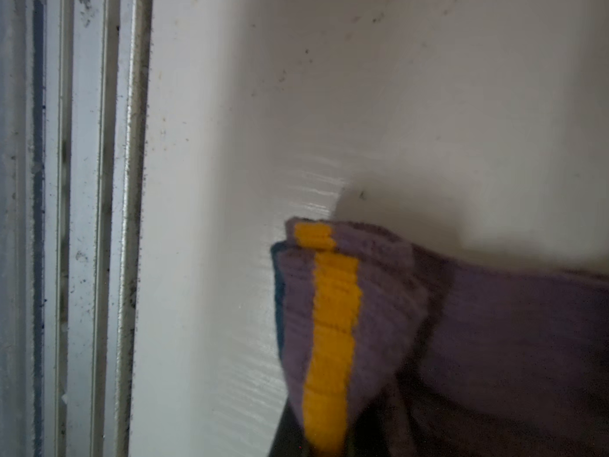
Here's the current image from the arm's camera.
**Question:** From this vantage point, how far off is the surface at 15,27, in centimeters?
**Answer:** ~15.3 centimeters.

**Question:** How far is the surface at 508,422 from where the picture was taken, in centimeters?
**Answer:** ~7.7 centimeters.

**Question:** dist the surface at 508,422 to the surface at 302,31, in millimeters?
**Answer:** ~126 millimeters.

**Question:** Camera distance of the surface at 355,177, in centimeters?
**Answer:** ~9.6 centimeters.

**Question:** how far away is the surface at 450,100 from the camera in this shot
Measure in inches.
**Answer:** ~3.2 inches.

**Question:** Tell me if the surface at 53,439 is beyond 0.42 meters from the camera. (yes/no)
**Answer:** No.

